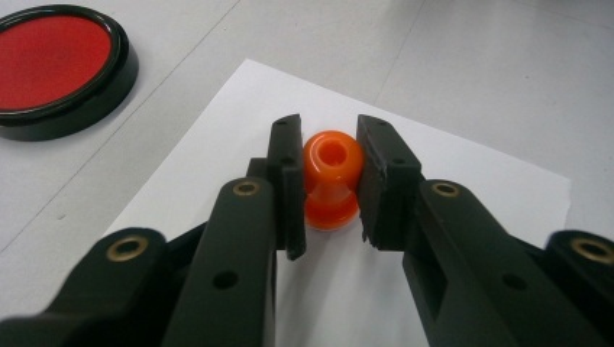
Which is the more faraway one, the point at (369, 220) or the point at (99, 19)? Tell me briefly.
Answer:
The point at (99, 19), by depth.
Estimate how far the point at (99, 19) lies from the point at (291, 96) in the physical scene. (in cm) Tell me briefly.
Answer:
9.5 cm
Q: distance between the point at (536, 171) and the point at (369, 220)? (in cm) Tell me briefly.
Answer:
Somewhere around 8.8 cm.
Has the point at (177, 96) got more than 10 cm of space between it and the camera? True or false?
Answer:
True
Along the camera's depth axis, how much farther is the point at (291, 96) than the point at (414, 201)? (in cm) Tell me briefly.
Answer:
My estimate is 6.7 cm.
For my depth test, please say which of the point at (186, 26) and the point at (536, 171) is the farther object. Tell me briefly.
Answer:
The point at (186, 26), by depth.
